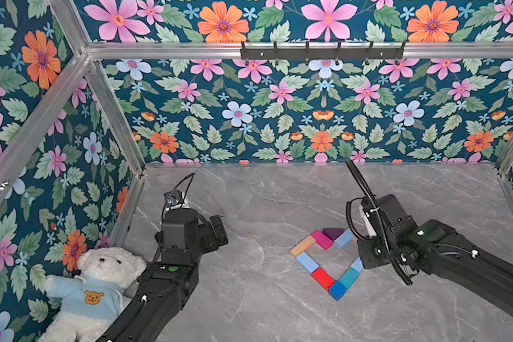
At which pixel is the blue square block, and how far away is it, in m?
(337, 289), 0.948 m
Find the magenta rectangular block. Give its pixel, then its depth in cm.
(321, 238), 103.8 cm
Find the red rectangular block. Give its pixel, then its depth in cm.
(322, 277), 98.5 cm
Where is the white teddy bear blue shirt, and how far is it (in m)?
(88, 299), 0.849 m
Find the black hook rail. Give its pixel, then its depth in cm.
(249, 49), 93.2 cm
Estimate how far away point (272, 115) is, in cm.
112.3
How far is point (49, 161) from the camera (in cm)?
85.9
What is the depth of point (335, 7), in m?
0.882
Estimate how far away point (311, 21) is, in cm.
90.5
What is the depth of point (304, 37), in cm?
93.9
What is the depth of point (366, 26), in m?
0.922
